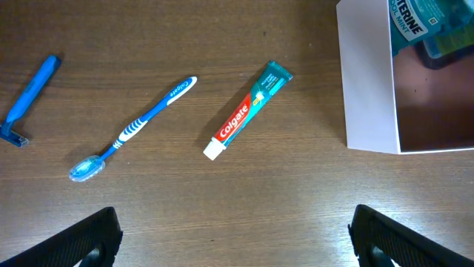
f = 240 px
Q1. Scanning the image from right to left, is the teal mouthwash bottle at 424,18 passed before the toothpaste tube?
A1. yes

Q2. Which appears later when sweeping across the photo from right to left, the toothpaste tube or the teal mouthwash bottle at 424,18?
A2. the toothpaste tube

